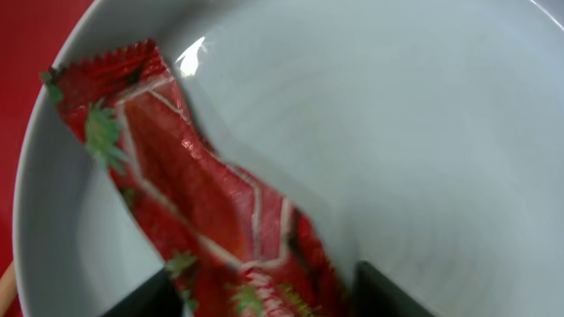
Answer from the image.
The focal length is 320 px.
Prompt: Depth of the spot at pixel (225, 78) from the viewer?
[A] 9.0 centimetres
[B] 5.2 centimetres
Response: A

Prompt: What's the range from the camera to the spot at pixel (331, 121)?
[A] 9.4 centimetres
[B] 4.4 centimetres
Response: A

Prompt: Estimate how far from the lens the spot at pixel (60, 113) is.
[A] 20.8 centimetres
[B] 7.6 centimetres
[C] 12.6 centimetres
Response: B

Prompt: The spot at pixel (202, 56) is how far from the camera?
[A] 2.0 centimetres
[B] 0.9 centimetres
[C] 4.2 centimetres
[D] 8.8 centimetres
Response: D

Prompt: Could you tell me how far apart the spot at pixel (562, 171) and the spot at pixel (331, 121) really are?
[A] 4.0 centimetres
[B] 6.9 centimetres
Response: B

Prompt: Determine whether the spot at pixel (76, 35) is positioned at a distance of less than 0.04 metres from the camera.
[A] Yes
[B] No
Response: B

